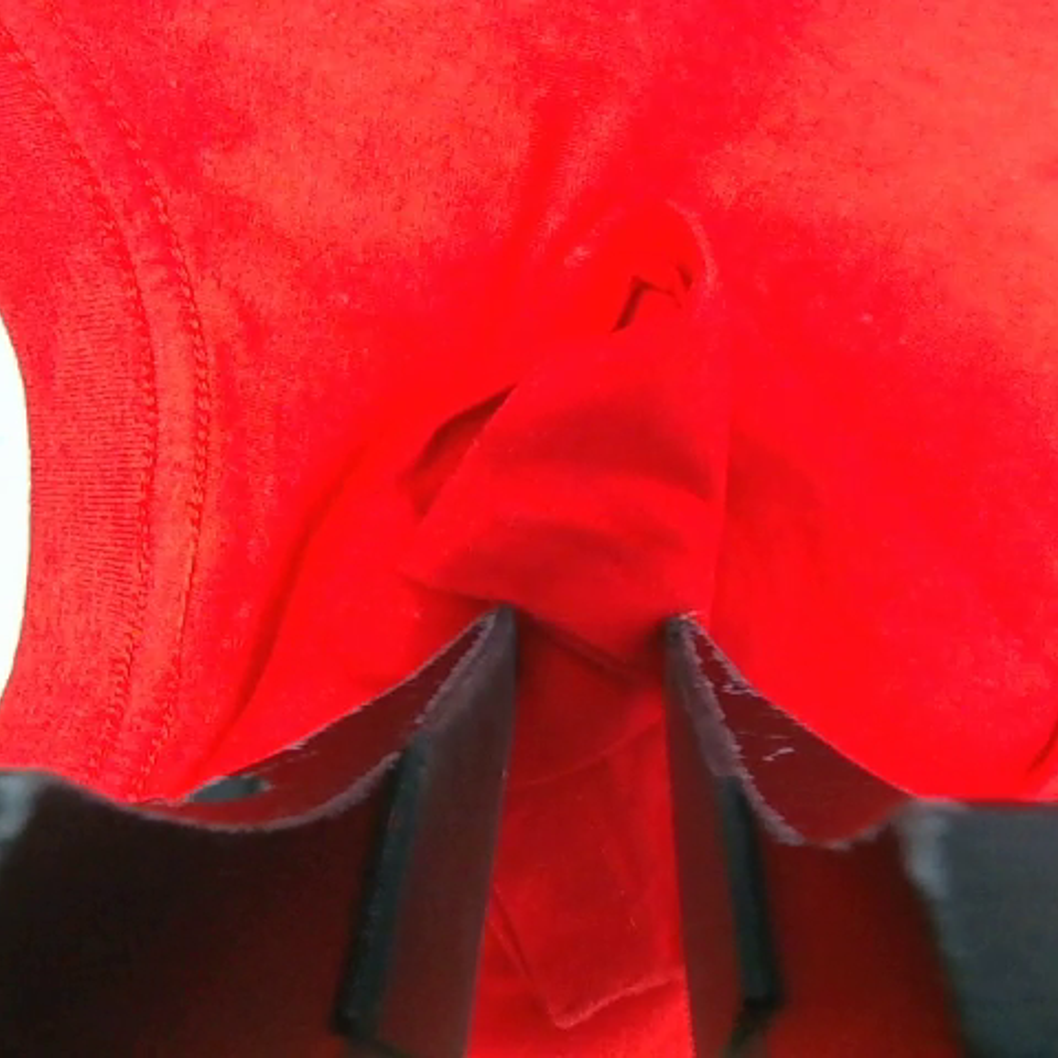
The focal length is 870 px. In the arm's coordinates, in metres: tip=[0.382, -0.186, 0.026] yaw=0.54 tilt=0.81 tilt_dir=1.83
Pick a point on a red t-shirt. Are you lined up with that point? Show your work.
Red t-shirt: pixel (585, 472)
Spot straight below the gripper: (588, 637)
Gap right in the image ≈ -0.002 m
Gap up in the image ≈ 0.028 m
Image right, in the arm's axes = (cos(yaw), sin(yaw)) = (cos(0.54), sin(0.54)) = (0.858, 0.514)
Image up, in the arm's axes = (-sin(yaw), cos(yaw)) = (-0.514, 0.858)
Move = gap right × image right + gap up × image up = -0.002 × (0.858, 0.514) + 0.028 × (-0.514, 0.858) = (-0.016, 0.023) m
Goal = tip + move = (0.382, -0.186) + (-0.016, 0.023) = (0.366, -0.163) m
Distance to move = √((-0.016)² + 0.023²) = 0.028 m
Lined up (within 0.02 m)? 0.028 ≥ 0.02, so no
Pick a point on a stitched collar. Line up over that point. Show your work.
Stitched collar: pixel (153, 331)
Spot straight below the gripper: (588, 637)
Gap right in the image ≈ -0.068 m
Gap up in the image ≈ 0.049 m
Image right, in the arm's axes = (cos(yaw), sin(yaw)) = (cos(0.54), sin(0.54)) = (0.858, 0.514)
Image up, in the arm's axes = (-sin(yaw), cos(yaw)) = (-0.514, 0.858)
Move = gap right × image right + gap up × image up = -0.068 × (0.858, 0.514) + 0.049 × (-0.514, 0.858) = (-0.084, 0.007) m
Goal = tip + move = (0.382, -0.186) + (-0.084, 0.007) = (0.298, -0.179) m
Distance to move = √((-0.084)² + 0.007²) = 0.084 m
Lined up to begin with (within 0.02 m)? 0.084 ≥ 0.02, so no
